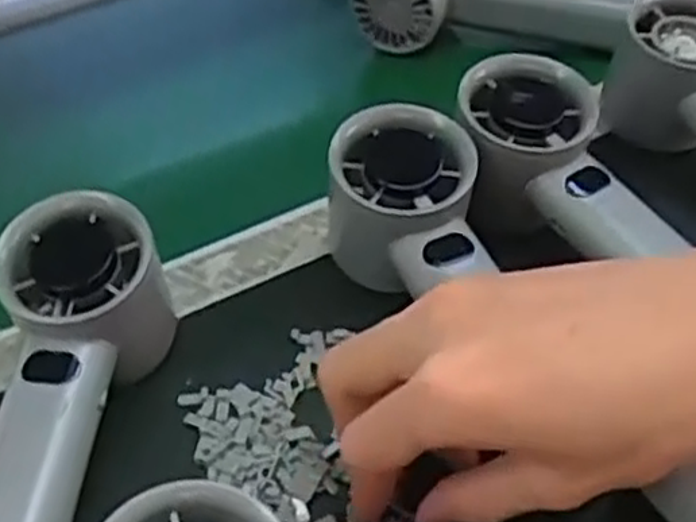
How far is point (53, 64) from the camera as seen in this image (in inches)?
28.03

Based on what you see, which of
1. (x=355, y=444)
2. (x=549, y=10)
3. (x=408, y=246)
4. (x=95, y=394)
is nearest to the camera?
(x=355, y=444)

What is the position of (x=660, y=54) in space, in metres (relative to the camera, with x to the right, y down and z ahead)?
(0.139, -0.092, 0.412)

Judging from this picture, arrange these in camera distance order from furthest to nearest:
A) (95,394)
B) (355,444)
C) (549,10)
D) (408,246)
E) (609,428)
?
(549,10) > (408,246) > (95,394) > (355,444) > (609,428)

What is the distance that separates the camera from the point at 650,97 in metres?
0.415

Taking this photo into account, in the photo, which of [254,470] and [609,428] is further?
[254,470]

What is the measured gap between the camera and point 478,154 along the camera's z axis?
0.361 m

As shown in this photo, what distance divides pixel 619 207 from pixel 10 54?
0.533 meters

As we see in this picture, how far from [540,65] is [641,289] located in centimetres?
17.6

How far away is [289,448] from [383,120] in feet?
0.446

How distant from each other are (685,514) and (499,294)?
0.098 metres

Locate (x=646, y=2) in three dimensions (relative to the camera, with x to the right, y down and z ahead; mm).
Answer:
(138, -120, 429)

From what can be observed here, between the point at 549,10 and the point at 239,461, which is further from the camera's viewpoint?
the point at 549,10

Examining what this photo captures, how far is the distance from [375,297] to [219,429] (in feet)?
0.290

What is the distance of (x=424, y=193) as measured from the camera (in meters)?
0.349

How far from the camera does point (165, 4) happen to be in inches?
24.37

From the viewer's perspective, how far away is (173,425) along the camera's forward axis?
1.118 ft

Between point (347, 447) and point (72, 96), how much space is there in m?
0.548

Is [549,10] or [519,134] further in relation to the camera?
[549,10]

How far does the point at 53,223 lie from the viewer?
1.107 ft

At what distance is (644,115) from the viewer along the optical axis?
0.427 metres

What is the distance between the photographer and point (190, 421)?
33.8 cm

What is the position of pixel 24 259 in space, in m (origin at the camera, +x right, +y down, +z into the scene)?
(-0.114, 0.000, 0.321)
